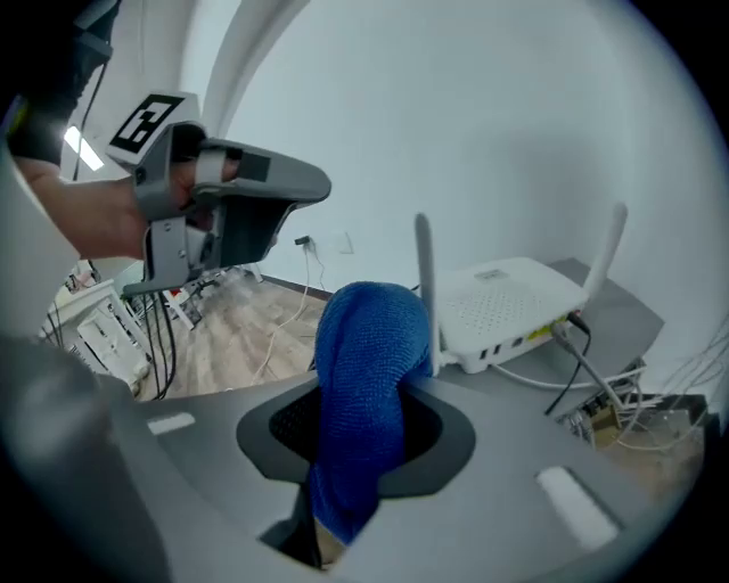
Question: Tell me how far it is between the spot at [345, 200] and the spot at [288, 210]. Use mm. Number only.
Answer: 488

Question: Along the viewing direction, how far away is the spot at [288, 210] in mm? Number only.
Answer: 135

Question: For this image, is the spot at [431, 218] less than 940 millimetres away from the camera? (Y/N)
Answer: Y.

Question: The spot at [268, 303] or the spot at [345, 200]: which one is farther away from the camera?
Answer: spot at [268, 303]

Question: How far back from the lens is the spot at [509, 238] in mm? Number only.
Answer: 323

